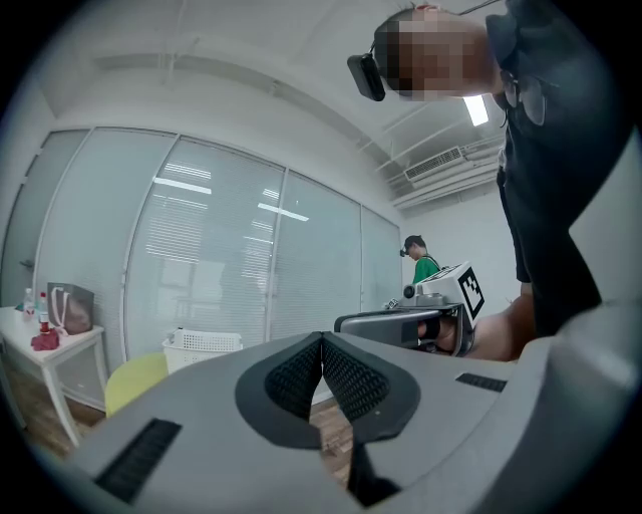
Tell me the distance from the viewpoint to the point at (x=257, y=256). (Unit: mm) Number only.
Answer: 1157
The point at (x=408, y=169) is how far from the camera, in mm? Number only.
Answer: 1879
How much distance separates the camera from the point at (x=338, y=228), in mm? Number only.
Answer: 1666
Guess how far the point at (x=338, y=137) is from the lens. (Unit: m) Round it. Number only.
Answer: 1.90
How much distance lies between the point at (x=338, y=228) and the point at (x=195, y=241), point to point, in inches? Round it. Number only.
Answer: 53
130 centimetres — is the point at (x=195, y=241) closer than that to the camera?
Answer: yes
